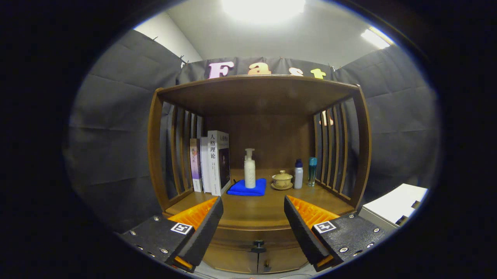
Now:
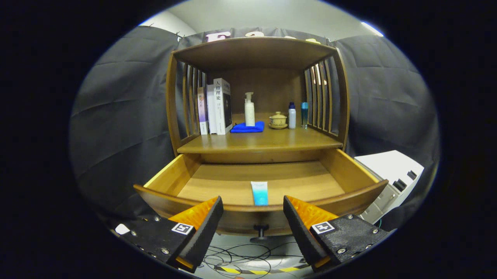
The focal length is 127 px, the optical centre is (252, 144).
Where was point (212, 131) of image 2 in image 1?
[206, 190]
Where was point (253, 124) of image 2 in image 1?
[253, 185]
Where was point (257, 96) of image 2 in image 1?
[259, 149]
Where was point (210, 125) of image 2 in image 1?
[204, 184]
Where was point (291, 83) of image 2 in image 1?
[298, 132]
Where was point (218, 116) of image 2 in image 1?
[212, 177]
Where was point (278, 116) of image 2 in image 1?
[282, 177]
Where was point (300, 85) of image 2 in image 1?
[308, 135]
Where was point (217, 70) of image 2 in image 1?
[214, 114]
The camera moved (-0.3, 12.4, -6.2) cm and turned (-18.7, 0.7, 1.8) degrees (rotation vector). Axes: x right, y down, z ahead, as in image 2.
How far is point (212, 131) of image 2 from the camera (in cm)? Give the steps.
Same point in image 1: (206, 190)
Lens distortion: too large to triangulate
Depth ≈ 52.8 cm
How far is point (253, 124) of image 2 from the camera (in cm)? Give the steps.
Same point in image 1: (253, 185)
Lens distortion: too large to triangulate
Depth ≈ 57.2 cm
